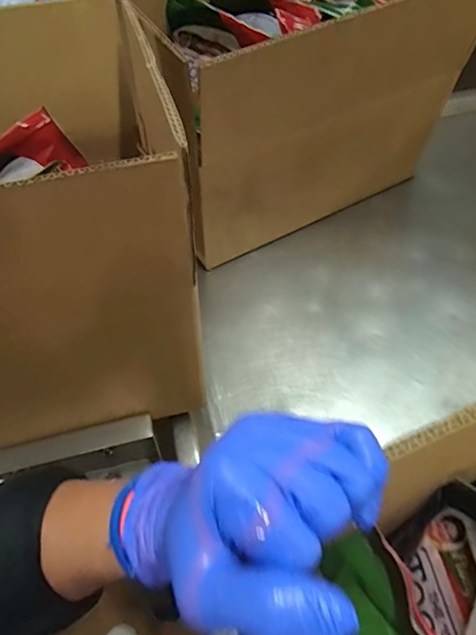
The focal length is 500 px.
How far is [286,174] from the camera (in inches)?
26.56

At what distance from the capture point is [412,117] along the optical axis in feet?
2.36

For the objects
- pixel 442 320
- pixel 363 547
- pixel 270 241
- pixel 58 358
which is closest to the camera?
pixel 363 547

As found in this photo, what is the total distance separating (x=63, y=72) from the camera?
53.1 cm

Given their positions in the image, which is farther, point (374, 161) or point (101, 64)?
point (374, 161)

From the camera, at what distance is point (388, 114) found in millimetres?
683

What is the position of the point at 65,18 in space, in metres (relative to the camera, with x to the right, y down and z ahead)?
(-0.179, -0.309, 0.497)

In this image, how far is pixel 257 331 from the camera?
683 mm

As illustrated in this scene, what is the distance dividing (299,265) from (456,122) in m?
0.47

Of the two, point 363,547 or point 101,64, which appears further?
point 101,64

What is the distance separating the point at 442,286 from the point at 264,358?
0.28 meters

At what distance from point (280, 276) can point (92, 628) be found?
93.1 centimetres

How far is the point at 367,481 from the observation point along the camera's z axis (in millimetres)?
209

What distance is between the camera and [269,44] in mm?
489

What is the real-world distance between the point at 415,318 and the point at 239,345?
0.25 metres

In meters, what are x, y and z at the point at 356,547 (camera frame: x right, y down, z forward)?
(0.065, 0.127, 0.289)

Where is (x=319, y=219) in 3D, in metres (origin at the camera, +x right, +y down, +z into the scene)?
(0.130, -0.159, 0.809)

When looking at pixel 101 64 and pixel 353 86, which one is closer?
pixel 101 64

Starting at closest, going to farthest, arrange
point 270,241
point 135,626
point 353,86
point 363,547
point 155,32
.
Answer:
point 363,547, point 155,32, point 353,86, point 270,241, point 135,626

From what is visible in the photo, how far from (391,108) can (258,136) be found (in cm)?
21.0

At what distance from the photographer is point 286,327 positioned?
0.69 metres

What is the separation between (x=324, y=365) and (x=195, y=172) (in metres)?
0.30

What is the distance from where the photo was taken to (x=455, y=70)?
683 millimetres
